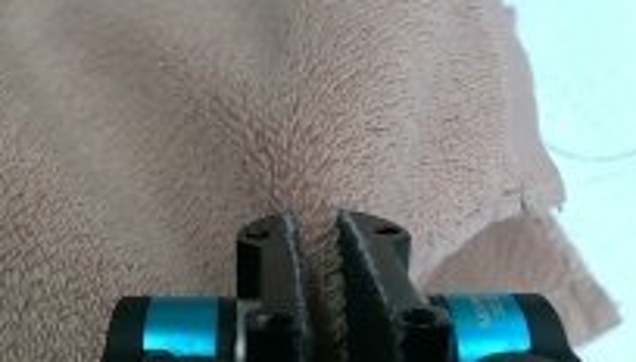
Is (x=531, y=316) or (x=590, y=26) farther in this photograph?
(x=590, y=26)

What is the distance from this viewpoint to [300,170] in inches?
5.10

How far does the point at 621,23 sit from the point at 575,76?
37mm

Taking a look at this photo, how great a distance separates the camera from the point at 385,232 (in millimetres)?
106

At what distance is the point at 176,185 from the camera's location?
0.15m

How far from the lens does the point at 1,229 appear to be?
135 mm

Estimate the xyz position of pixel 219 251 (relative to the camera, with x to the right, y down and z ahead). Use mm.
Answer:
(-20, 15, 138)

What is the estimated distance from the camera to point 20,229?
136 millimetres

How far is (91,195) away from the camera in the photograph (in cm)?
14.9

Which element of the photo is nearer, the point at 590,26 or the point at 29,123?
the point at 29,123

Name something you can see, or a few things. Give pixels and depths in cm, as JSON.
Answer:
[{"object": "towel", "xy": [54, 107], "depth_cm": 16.5}]

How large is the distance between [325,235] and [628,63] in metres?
0.19

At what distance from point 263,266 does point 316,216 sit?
34 mm

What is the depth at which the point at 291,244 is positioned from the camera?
0.328ft

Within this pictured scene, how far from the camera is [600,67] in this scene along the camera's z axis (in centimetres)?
26.6

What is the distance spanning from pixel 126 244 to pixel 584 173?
162mm

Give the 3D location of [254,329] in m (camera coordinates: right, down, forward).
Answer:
(-0.007, 0.017, 0.077)
